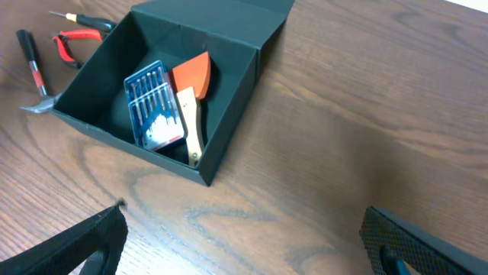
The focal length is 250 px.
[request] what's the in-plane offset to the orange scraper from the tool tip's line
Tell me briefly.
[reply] 7.5 centimetres to the left and 0.5 centimetres up.
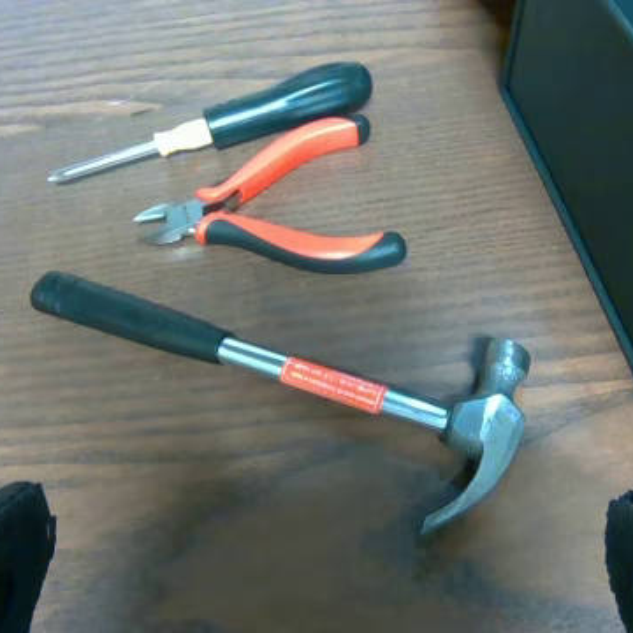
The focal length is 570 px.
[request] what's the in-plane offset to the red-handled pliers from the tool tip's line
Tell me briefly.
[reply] 5.3 centimetres to the left and 0.7 centimetres up.
